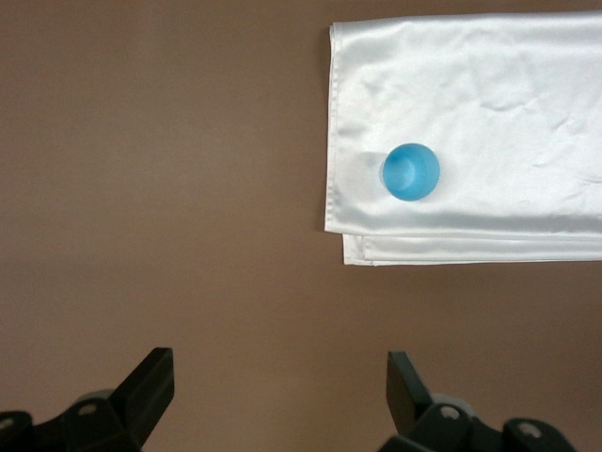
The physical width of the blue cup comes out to 7.3 cm.
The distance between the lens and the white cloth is 53.5 cm.
